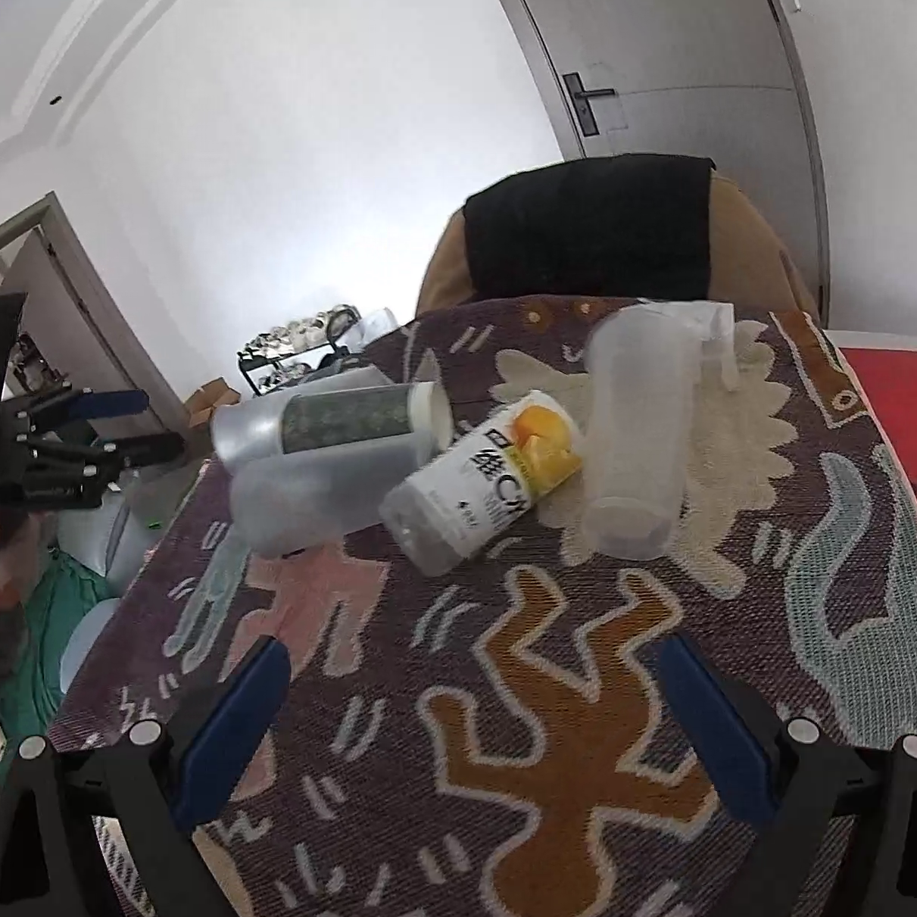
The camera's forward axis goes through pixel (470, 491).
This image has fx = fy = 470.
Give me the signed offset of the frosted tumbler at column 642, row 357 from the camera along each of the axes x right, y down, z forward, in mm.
(109, -93, 276)
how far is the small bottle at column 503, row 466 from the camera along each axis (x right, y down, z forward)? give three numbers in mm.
(18, -20, 270)
